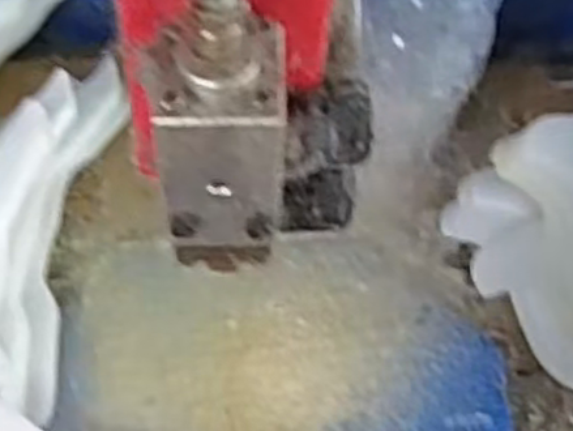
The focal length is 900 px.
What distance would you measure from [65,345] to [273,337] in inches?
4.88

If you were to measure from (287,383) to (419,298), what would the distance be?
0.104 metres

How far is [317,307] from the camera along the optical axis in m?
0.552

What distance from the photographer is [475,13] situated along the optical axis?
0.530 metres

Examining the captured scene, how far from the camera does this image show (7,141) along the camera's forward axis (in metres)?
0.510

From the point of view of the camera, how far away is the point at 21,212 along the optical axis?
51.2 cm

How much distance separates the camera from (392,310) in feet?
1.834

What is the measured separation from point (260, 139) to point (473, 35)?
322mm

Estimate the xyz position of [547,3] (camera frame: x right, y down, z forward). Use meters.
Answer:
(0.179, -0.145, 0.656)

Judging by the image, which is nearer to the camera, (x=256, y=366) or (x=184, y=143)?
(x=184, y=143)

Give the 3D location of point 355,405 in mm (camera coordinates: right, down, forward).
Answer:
(40, 110, 519)

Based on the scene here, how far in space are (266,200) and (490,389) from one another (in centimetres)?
31.6

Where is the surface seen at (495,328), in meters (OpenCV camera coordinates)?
(0.127, 0.070, 0.562)

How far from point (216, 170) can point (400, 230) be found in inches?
13.91

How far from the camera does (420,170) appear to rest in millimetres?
620

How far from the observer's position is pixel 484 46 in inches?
21.85

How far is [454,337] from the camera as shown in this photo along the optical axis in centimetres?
55.3

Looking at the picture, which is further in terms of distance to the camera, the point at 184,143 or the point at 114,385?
the point at 114,385

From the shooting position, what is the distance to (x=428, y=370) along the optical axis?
53.8 cm

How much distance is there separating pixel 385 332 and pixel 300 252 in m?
0.077
